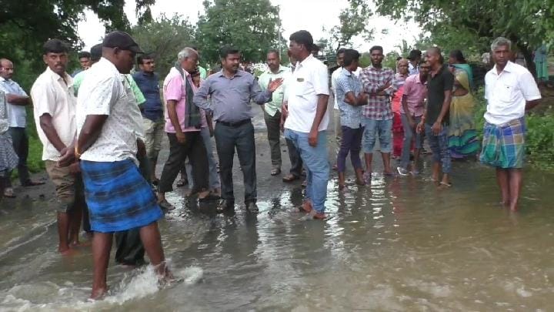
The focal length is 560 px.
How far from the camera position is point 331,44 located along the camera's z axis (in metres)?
50.6

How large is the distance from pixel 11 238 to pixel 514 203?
495cm

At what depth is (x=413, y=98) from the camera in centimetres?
812

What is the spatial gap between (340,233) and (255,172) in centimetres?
153

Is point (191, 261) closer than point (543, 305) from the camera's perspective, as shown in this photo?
No

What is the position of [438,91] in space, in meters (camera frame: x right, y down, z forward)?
(1.98, -0.80, 6.93)

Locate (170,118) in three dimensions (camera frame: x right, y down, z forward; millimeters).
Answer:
(-1174, -415, 6199)

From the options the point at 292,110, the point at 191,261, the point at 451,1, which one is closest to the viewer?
the point at 191,261

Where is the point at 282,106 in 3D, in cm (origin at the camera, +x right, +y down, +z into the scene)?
(7, -69, 791)

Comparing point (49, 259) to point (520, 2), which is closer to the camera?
point (49, 259)

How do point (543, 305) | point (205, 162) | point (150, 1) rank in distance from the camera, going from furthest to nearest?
point (150, 1)
point (205, 162)
point (543, 305)

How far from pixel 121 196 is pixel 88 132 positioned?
1.55 feet

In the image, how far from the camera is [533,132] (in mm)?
8328

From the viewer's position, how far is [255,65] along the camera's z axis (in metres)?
45.6

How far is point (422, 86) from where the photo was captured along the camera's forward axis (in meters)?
8.11

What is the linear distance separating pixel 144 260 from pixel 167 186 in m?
1.93

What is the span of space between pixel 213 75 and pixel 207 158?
111 cm

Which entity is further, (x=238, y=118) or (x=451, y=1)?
(x=451, y=1)

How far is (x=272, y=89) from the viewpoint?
5.68m

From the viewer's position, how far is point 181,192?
7.41 metres

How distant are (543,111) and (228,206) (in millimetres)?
7876

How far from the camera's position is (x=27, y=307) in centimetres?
365

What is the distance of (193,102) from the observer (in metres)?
6.25
